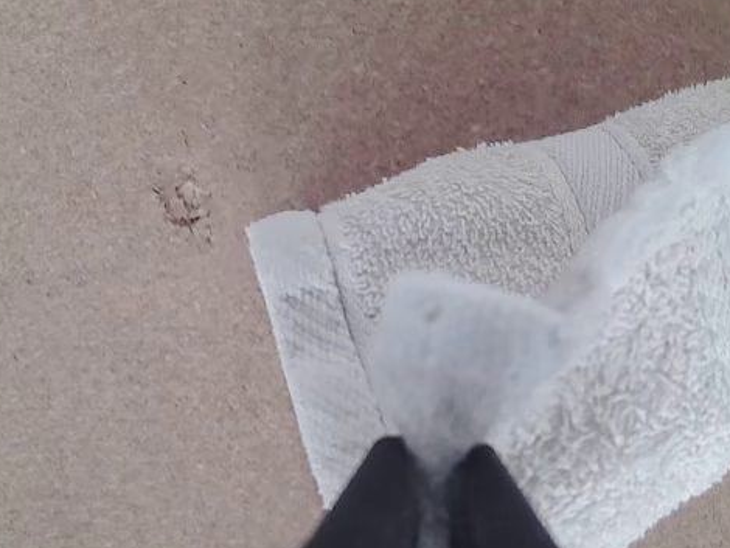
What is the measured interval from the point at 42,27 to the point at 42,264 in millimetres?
65

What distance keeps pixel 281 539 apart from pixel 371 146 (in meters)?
0.105

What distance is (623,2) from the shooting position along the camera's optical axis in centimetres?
21.0

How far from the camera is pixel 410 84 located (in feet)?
0.692

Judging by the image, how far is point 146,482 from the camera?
216 millimetres

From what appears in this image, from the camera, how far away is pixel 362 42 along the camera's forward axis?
0.210 meters

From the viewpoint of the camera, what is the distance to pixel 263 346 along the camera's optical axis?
214 mm

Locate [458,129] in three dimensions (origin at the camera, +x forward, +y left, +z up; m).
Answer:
(0.212, -0.023, 0.036)

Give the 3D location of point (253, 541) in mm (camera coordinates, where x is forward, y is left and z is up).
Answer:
(217, 31, -71)

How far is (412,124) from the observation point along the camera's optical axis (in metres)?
0.212

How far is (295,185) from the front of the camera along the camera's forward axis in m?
0.212

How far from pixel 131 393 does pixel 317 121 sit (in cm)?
8.5

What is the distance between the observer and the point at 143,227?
21.2 centimetres

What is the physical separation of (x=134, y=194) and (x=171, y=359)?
0.043m

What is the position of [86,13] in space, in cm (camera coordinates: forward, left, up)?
(20.9, 7.7, 7.0)

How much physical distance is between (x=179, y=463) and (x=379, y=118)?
0.103m

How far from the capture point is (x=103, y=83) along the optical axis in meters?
0.210

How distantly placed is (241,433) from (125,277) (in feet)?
0.165
